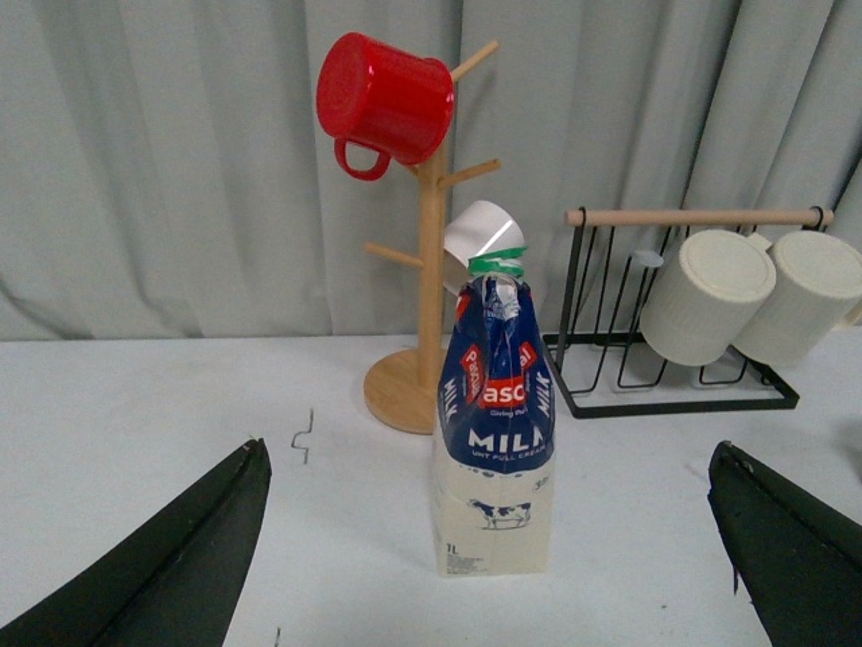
Prompt: How far to go forward till I'm level with the small white cup at pixel [482, 229]?
(A) 21 in
(B) 31 in
(C) 15 in
Response: (C)

Prompt: What's the approach-axis offset to the wooden mug tree at pixel [399, 387] from the fingertips?
(A) 56 in
(B) 28 in
(C) 14 in
(D) 115 in
Response: (C)

